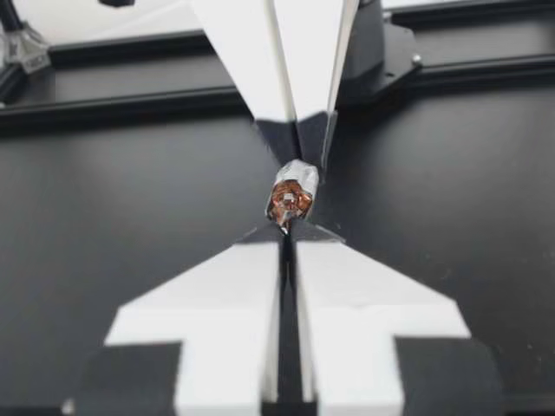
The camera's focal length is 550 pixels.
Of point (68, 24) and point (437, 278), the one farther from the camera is point (68, 24).
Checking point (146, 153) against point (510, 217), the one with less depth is point (510, 217).
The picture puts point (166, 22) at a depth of 0.825 m.
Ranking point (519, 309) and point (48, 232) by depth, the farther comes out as point (48, 232).
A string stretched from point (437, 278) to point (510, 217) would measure 0.085 m.
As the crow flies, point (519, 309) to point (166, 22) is 0.666 m.
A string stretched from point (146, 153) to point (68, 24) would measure 0.376 m.
